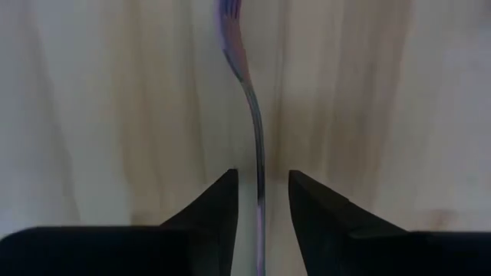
Prompt: Tell me the along-axis distance from the gripper's tips to the blue-teal fork.
Response: Approx. 0.006 meters.

Prompt: how much do i slide the jaws over and up or down so they're lined up on the blue-teal fork
Response: Move 0.014 meters left and 0.055 meters up.

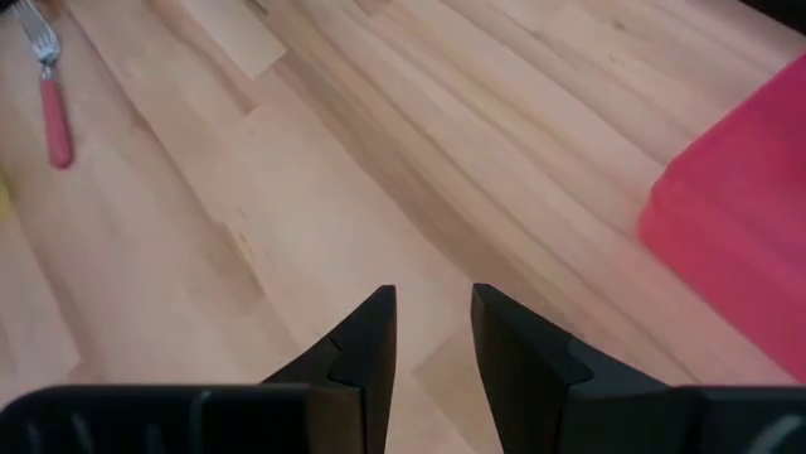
Prompt: Tell me the along-axis distance from the gripper's tips to the red handle.
Response: Approx. 0.273 meters.

Prompt: how much do i slide the jaws over and up or down so they're lined up on the red handle
Response: Move 0.317 meters left and 0.002 meters up.

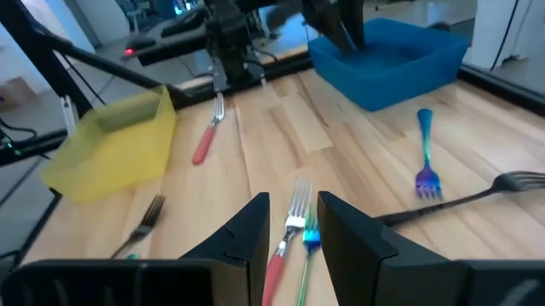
Prompt: Tell me the along-axis distance from the gripper's tips to the blue-handled utensil at pixel 428,183.
Response: Approx. 0.187 meters.

Prompt: how much do i slide the jaws over and up or down so they're lined up on the dark grey fork at pixel 145,228
Response: Move 0.178 meters left and 0.165 meters down.

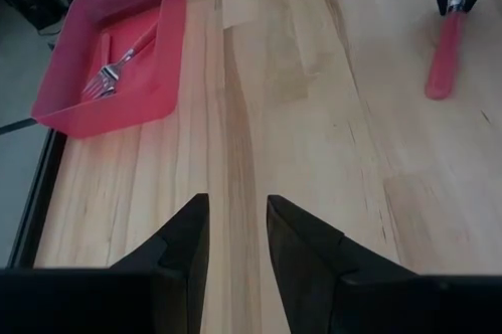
Prompt: Tell me the along-axis distance from the gripper's tips to the handle at pixel 443,71.
Response: Approx. 0.200 meters.

Prompt: how much do i slide the jaws over and up or down so they're lined up on the handle at pixel 443,71
Response: Move 0.191 meters right and 0.028 meters up.

